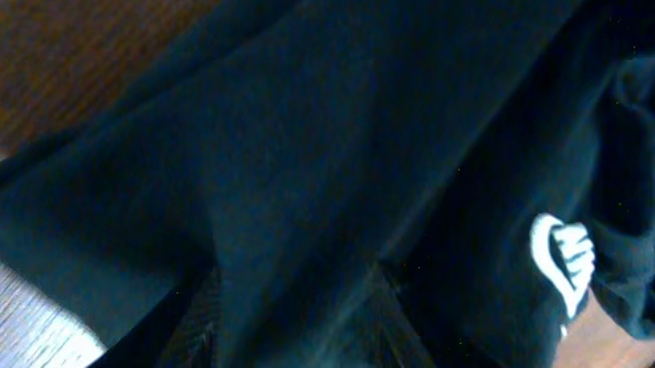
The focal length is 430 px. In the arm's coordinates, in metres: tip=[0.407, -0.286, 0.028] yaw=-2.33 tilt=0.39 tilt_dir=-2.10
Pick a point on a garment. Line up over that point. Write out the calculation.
Garment: pixel (432, 109)
Spot straight below the gripper: (276, 248)
Error right in the image: about 0.045 m
Error up in the image: about 0.031 m
Image right, in the arm's axes = (cos(yaw), sin(yaw)) = (cos(-2.33), sin(-2.33)) = (-0.688, -0.725)
Image up, in the arm's axes = (-sin(yaw), cos(yaw)) = (0.725, -0.688)
Move = error right * image right + error up * image up = 0.045 * (-0.688, -0.725) + 0.031 * (0.725, -0.688) = (-0.008, -0.054) m
Target = tip + move = (0.407, -0.286) + (-0.008, -0.054) = (0.399, -0.340) m
Length of the move = sqrt((-0.008)^2 + (-0.054)^2) = 0.055 m
Lined up before moving (within 0.02 m)? 0.055 >= 0.02, so no
